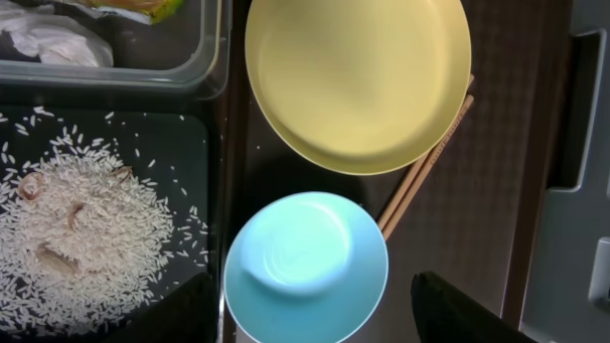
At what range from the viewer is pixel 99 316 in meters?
0.246

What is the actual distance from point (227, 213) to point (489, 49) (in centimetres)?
27.4

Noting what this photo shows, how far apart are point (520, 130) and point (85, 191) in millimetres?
375

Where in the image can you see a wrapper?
(128,0)

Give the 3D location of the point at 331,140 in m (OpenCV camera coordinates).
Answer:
(0.022, -0.026, 0.269)

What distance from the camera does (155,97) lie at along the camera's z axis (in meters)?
0.234

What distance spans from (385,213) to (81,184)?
235 mm

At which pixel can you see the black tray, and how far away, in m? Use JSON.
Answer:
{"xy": [194, 164], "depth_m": 0.248}

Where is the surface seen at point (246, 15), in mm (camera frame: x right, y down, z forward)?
(-43, -115, 241)

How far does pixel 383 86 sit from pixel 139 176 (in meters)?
0.204

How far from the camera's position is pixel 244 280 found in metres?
0.254

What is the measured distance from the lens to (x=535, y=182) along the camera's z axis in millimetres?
321

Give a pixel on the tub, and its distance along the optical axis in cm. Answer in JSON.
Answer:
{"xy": [214, 52], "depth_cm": 23.9}

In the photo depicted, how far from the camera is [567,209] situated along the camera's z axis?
11.96 inches

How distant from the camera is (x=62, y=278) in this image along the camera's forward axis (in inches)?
9.22

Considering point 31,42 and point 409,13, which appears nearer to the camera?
point 31,42

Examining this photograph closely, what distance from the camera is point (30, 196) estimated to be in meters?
0.224

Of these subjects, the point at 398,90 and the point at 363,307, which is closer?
the point at 363,307

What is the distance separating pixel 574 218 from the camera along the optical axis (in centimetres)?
29.8

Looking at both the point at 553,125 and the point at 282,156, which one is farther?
the point at 553,125

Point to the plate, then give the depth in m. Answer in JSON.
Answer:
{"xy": [358, 77], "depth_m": 0.268}

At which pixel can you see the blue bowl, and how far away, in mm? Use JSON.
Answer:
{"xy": [305, 269], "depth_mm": 276}
